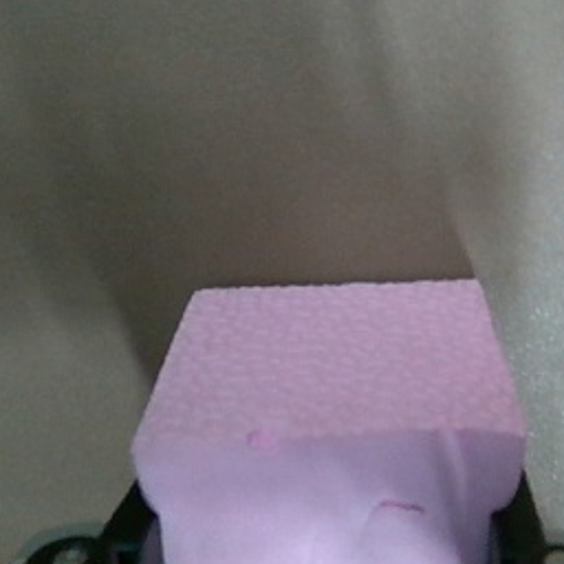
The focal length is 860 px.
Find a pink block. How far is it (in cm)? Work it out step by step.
Location: (329, 450)
Opposite edges: (148, 495), (510, 495)
Size in pixels = 510 - 148 = 362 px
Actual size ≈ 5.5 cm
Distance = focal length × actual size / size in pixels = 860 × 5.5 / 362 = 13.1 cm
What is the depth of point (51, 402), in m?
0.189
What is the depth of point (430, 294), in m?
0.171
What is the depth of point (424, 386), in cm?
13.8
